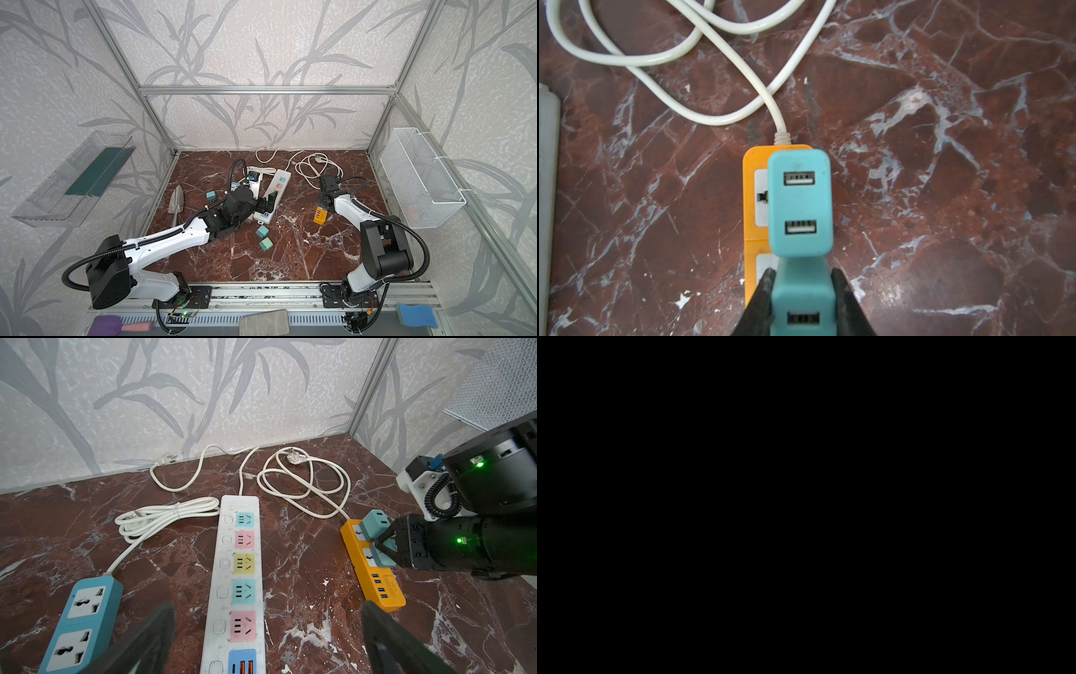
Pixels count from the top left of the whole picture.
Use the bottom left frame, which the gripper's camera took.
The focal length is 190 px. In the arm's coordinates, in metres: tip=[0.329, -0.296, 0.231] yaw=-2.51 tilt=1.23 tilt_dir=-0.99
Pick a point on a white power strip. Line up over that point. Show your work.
White power strip: at (241, 570)
Going straight down, the gripper lands at: (245, 663)
Gap right in the image: about -0.014 m
Gap up in the image: about 0.111 m
Image right, in the arm's axes = (cos(yaw), sin(yaw)) = (cos(-2.51), sin(-2.51)) = (-0.807, -0.590)
Image up, in the arm's axes = (-sin(yaw), cos(yaw)) = (0.590, -0.807)
Move = gap right * image right + gap up * image up = -0.014 * (-0.807, -0.590) + 0.111 * (0.590, -0.807) = (0.077, -0.081) m
New position = tip + move = (0.329, -0.296) + (0.077, -0.081) = (0.406, -0.377) m
Distance to move = sqrt(0.077^2 + (-0.081)^2) = 0.112 m
Lined up before moving (within 0.02 m)? 0.112 >= 0.02, so no
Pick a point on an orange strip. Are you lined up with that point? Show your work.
Orange strip: at (375, 570)
Going straight down, the gripper lands at: (245, 663)
Gap right in the image: about 0.218 m
Gap up in the image: about 0.120 m
Image right, in the arm's axes = (cos(yaw), sin(yaw)) = (cos(-2.51), sin(-2.51)) = (-0.807, -0.590)
Image up, in the arm's axes = (-sin(yaw), cos(yaw)) = (0.590, -0.807)
Move = gap right * image right + gap up * image up = 0.218 * (-0.807, -0.590) + 0.120 * (0.590, -0.807) = (-0.105, -0.225) m
New position = tip + move = (0.329, -0.296) + (-0.105, -0.225) = (0.224, -0.521) m
Distance to move = sqrt((-0.105)^2 + (-0.225)^2) = 0.248 m
Lined up (within 0.02 m)? 0.248 >= 0.02, so no
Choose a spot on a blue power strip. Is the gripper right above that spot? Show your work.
Blue power strip: at (84, 617)
Going straight down, the gripper lands at: (245, 663)
Gap right in the image: about -0.209 m
Gap up in the image: about 0.044 m
Image right, in the arm's axes = (cos(yaw), sin(yaw)) = (cos(-2.51), sin(-2.51)) = (-0.807, -0.590)
Image up, in the arm's axes = (-sin(yaw), cos(yaw)) = (0.590, -0.807)
Move = gap right * image right + gap up * image up = -0.209 * (-0.807, -0.590) + 0.044 * (0.590, -0.807) = (0.195, 0.088) m
New position = tip + move = (0.329, -0.296) + (0.195, 0.088) = (0.524, -0.208) m
Distance to move = sqrt(0.195^2 + 0.088^2) = 0.214 m
Lined up (within 0.02 m)? 0.214 >= 0.02, so no
